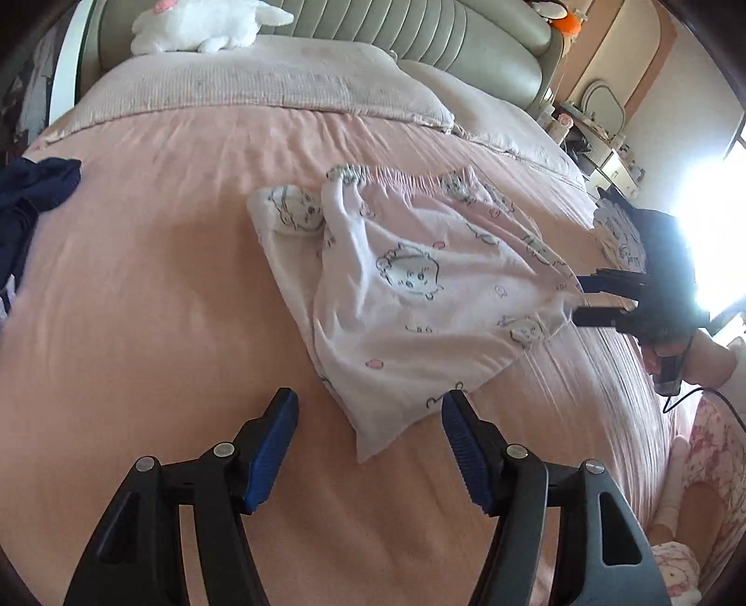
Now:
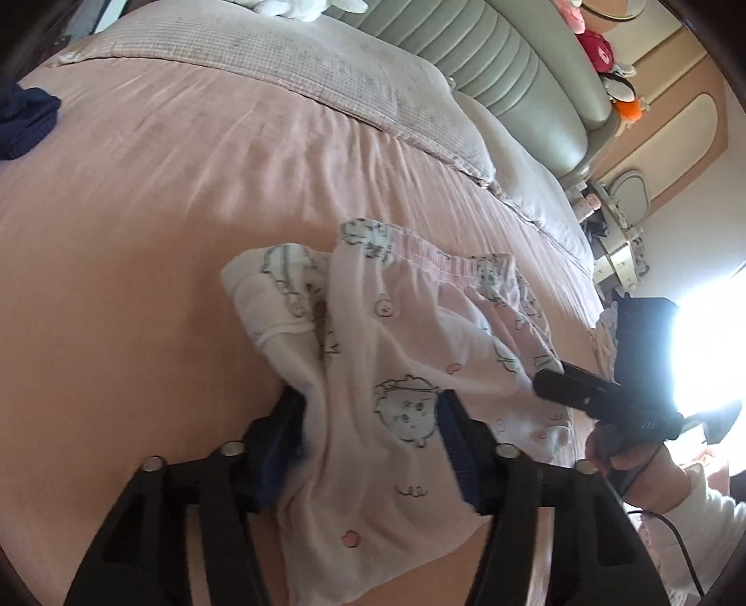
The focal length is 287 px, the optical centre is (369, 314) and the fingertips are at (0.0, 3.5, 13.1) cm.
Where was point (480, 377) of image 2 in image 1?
[467, 251]
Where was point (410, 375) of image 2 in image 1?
[402, 244]
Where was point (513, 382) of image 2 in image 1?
[499, 253]
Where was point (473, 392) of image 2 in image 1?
[464, 262]
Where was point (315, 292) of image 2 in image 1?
[319, 214]
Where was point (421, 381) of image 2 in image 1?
[412, 248]
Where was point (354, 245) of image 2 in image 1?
[334, 180]
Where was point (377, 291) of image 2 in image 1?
[358, 202]
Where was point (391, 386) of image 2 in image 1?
[392, 257]
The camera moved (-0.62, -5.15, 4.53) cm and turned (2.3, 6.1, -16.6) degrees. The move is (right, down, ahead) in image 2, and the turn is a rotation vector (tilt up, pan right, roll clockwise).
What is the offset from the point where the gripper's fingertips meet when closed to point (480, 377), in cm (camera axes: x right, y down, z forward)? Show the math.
Match in image 1: (467, 251)
Lens distortion: too large to triangulate
Depth: about 13.4 cm
Right of the camera: about 5.6 cm
Down from the camera: about 3.2 cm
From the fingertips = (right, down, depth) - fingertips = (5.6, 3.2, 13.4) - (0.0, 3.5, 13.1) = (5.6, -0.3, 0.3) cm
Between the fingers? no
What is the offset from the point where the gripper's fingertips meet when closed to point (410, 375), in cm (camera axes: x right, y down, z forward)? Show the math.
Match in image 1: (402, 244)
Lens distortion: small
With the camera's turn undone = (402, 244) rotated by (-2.3, -6.1, 16.6) degrees = (388, 264)
Parallax in y = 264 - 375 = -111 px
Pixels from centre = 264 - 314 = -50 px
Depth = (focal length * move down - pixels from centre * move ahead) / parallax = (287 * (-5.15) - (-50) * 4.53) / (-111) = (-1478.05 - (-226.5)) / (-111) = -1251.55 / (-111) = 11.3 cm
Right of the camera = (x - centre x) * depth / focal length = (410 - 369) * 11.3 / 287 = 1.6 cm
Down from the camera = (y - centre y) * depth / focal length = (375 - 314) * 11.3 / 287 = 2.4 cm
From the fingertips = (right, down, depth) - fingertips = (1.6, 2.4, 11.3) - (0.0, 3.5, 13.1) = (1.6, -1.1, -1.8) cm
Between the fingers? maybe
